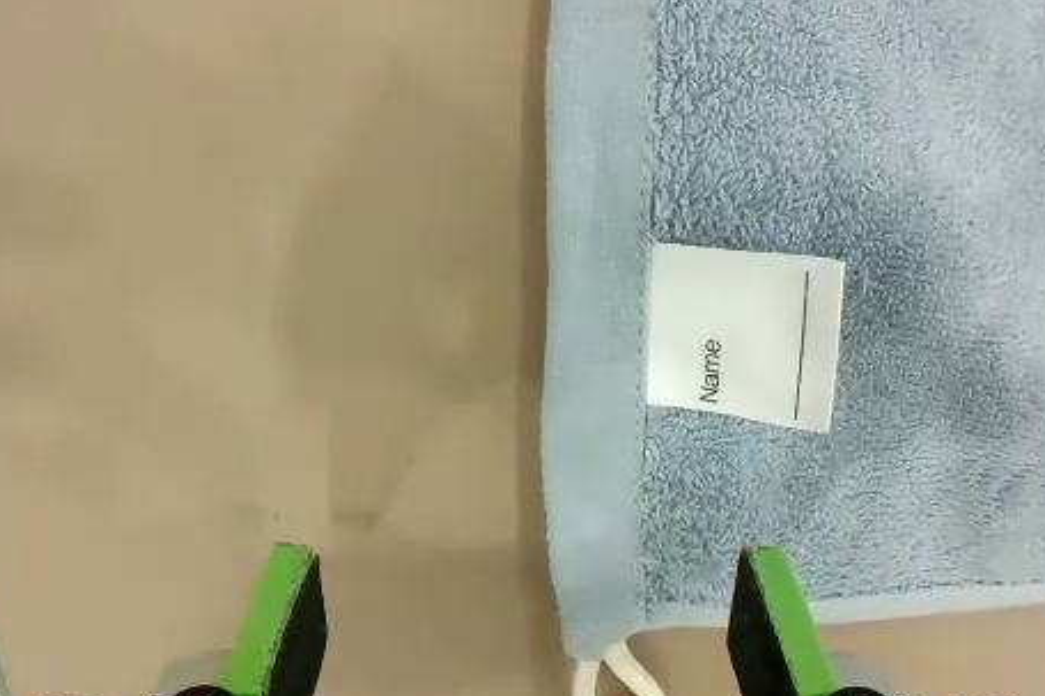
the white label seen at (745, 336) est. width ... 3.5 centimetres
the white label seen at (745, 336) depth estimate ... 14.5 centimetres
